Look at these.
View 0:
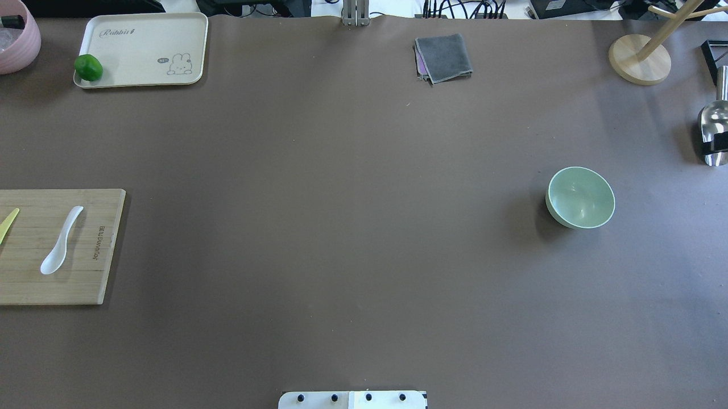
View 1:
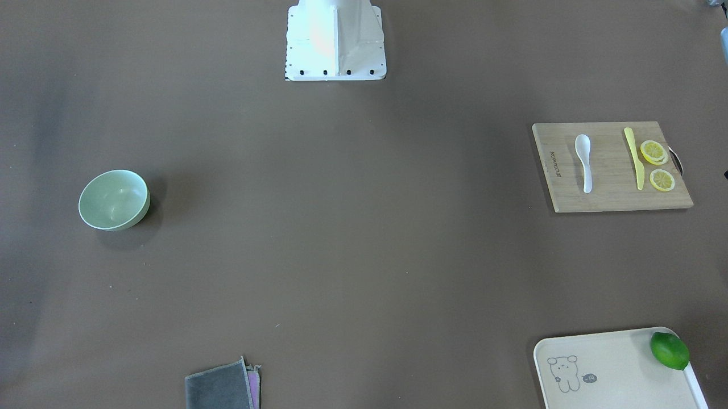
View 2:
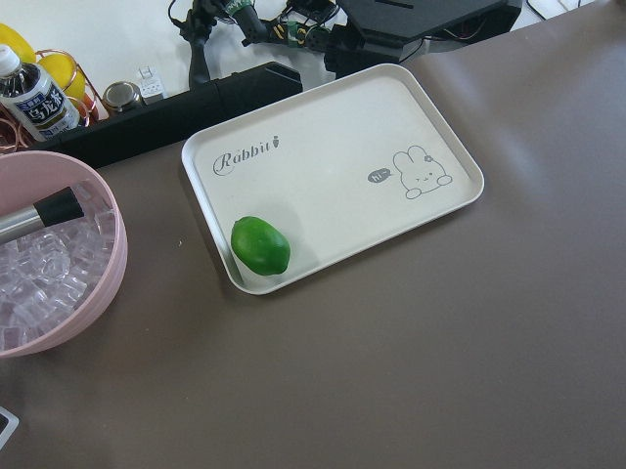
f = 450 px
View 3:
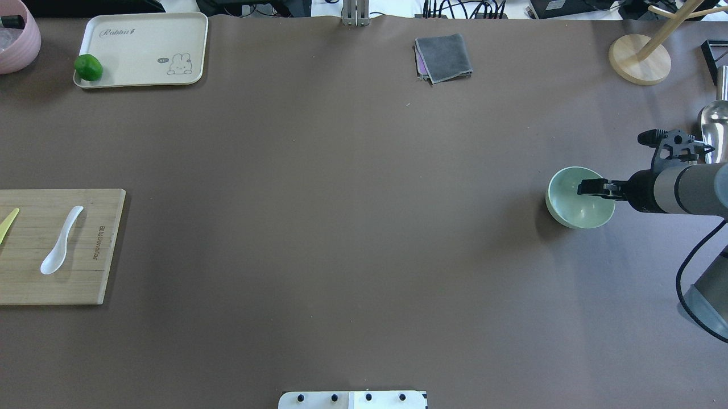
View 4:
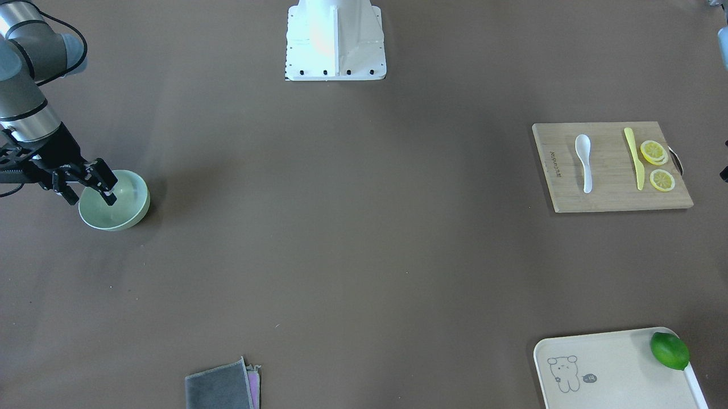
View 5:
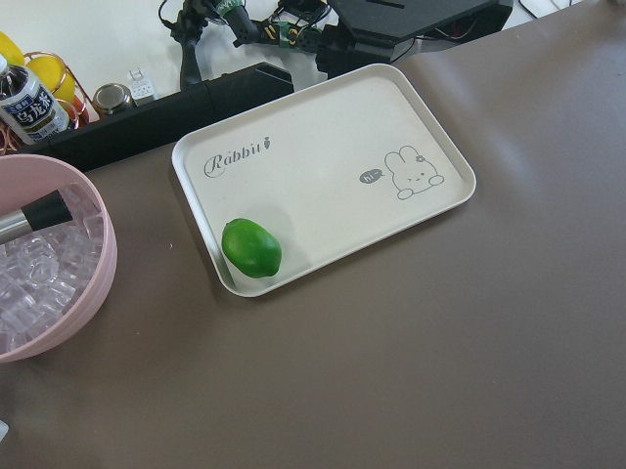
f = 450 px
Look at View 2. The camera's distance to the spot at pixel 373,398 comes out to 0.43 metres.
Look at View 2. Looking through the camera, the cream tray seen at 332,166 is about 0.54 metres away.
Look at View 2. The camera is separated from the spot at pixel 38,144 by 0.51 metres.
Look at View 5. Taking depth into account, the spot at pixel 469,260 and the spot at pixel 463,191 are 0.08 metres apart.
